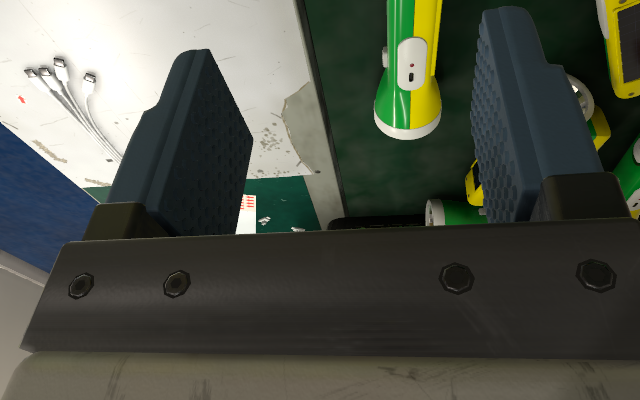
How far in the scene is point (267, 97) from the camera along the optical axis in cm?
42.1

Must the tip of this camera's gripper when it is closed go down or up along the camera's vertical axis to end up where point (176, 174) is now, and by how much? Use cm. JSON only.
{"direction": "down", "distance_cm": 2.7}

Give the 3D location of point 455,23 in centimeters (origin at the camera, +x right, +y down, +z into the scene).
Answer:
(10.5, -13.7, 34.1)

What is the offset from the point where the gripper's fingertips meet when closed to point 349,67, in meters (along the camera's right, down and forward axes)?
(0.018, -0.083, 0.258)

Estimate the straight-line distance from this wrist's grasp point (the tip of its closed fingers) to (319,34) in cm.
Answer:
24.9

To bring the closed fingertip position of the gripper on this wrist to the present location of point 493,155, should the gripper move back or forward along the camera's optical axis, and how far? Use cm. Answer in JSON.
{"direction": "back", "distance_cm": 2.9}

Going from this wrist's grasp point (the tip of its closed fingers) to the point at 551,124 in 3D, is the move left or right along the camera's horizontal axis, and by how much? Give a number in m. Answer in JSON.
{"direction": "right", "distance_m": 0.034}

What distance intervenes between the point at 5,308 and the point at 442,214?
3.299 meters

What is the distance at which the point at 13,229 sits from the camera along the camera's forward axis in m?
2.572

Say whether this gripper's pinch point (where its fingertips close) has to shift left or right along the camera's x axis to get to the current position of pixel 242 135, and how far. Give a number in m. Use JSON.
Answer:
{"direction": "left", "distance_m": 0.032}

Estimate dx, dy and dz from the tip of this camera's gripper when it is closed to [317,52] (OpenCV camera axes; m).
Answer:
(-0.010, -0.091, 0.244)

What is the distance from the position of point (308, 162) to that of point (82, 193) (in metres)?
2.008

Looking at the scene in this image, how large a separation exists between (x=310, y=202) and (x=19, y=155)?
1819 millimetres

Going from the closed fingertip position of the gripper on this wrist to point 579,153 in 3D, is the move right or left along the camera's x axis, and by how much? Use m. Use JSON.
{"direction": "right", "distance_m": 0.037}

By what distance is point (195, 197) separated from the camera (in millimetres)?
105

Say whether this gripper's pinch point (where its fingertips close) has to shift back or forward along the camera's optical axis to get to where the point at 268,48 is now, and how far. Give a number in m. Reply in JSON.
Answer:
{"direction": "forward", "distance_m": 0.242}

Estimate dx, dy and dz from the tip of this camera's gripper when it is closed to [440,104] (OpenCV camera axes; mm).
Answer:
(93, -47, 244)

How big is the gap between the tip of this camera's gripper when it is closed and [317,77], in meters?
0.305

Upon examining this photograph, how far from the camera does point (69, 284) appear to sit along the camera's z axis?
7.5 cm

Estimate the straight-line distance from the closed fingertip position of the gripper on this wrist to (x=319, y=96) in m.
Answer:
0.308
